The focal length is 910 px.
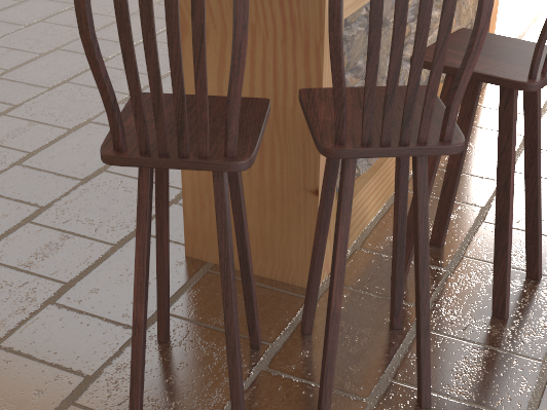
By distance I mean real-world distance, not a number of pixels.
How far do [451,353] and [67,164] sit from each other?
2.04m

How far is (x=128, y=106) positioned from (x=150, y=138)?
23cm

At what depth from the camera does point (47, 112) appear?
4663 mm

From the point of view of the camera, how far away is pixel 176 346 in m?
2.96

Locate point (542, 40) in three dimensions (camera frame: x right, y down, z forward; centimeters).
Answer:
(78, -48, 264)

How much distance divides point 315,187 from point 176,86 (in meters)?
1.05

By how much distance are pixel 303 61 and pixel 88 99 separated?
2228mm

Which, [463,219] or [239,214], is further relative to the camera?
[463,219]

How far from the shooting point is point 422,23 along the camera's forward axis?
208 cm

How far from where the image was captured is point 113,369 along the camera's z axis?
285 cm

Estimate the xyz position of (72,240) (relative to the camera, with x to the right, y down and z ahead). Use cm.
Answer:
(-78, 14, 354)

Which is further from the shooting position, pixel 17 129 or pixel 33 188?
pixel 17 129

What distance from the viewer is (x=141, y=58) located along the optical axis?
17.7ft

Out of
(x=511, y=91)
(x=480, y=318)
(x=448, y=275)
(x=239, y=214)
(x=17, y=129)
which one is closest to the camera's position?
(x=239, y=214)

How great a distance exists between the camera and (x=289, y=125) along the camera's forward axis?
3.00m

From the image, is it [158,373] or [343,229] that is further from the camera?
[158,373]

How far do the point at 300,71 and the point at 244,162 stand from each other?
767 mm

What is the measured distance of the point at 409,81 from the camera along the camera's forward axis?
219 centimetres

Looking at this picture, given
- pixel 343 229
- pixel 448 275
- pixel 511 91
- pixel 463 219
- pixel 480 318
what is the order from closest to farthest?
pixel 343 229
pixel 511 91
pixel 480 318
pixel 448 275
pixel 463 219

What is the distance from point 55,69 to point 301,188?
103 inches

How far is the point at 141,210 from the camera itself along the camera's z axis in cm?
238

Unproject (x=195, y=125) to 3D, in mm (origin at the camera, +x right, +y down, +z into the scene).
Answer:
(-202, -206, 2393)

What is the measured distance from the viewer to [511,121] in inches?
112
